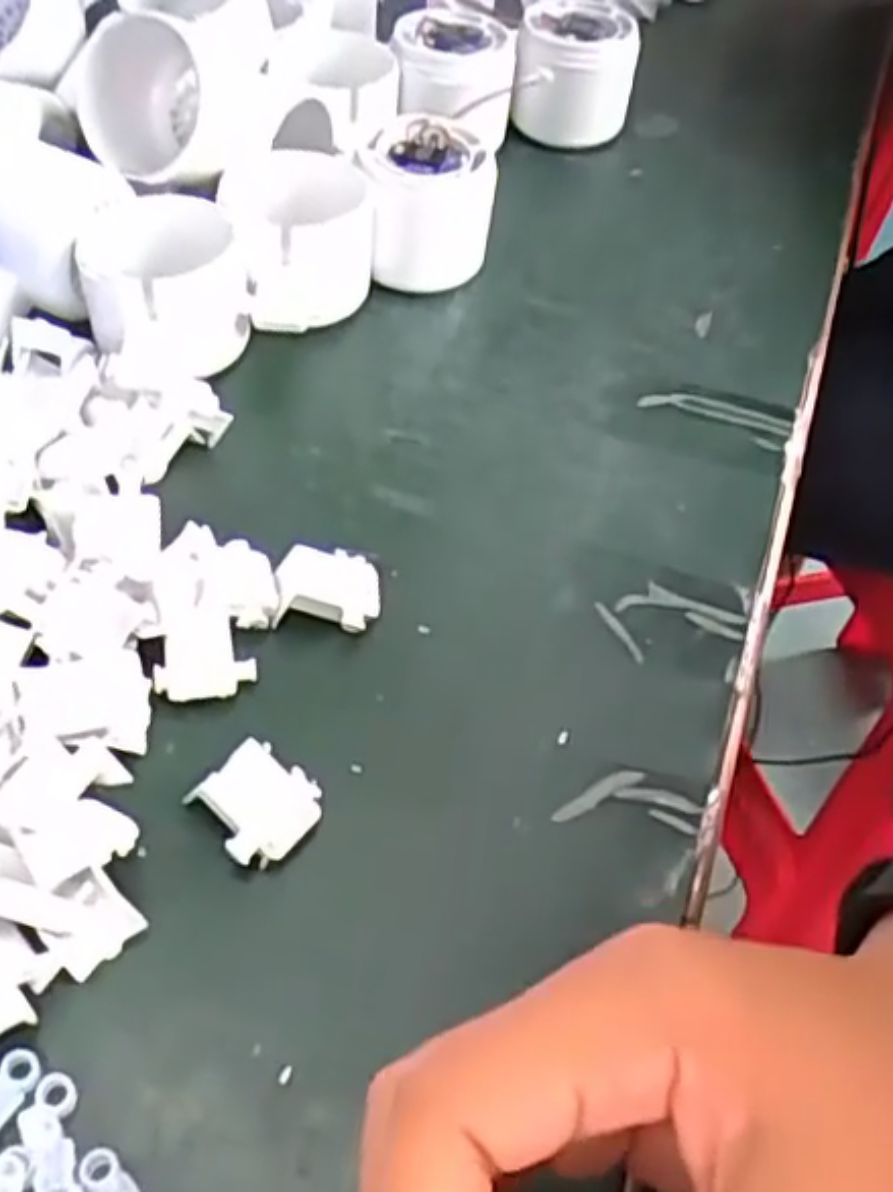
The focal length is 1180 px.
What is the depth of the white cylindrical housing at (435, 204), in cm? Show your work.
Edge pixels: (426, 114), (426, 294)
True size ≈ 7.5 cm
Apparent size = 294 - 114 = 180 px
Distance from the camera = focal length * true size / apparent size = 1180 * 7.5 / 180 = 49.2 cm
